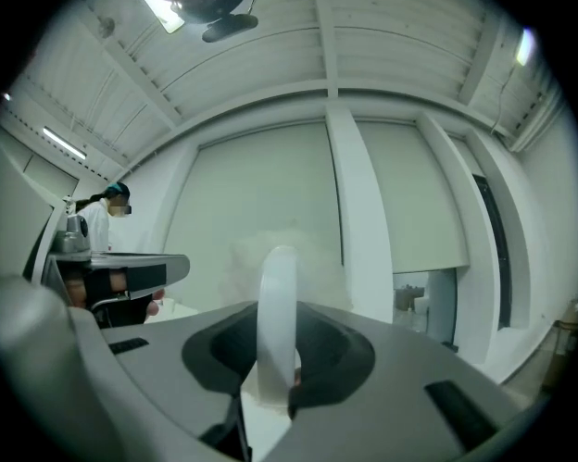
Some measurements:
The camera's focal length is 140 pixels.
- estimated depth of the spot at pixel (215,191): 1020 mm
- estimated depth of the spot at pixel (290,192): 872 mm
- estimated depth of the spot at pixel (277,189): 905 mm
- estimated depth of the spot at pixel (204,121): 1156 mm
- estimated depth of the spot at pixel (310,181): 873 mm
- estimated depth of the spot at pixel (332,177): 860 mm
- the spot at pixel (232,104) observed depth: 972 mm
